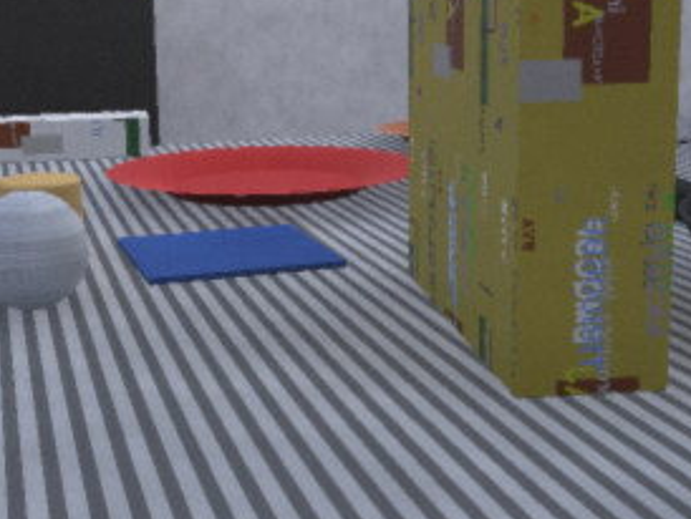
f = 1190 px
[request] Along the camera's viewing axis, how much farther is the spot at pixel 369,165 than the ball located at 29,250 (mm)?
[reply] 391 millimetres.
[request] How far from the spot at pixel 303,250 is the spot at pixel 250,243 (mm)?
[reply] 38 millimetres.
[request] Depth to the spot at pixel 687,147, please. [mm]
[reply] 1068 millimetres.
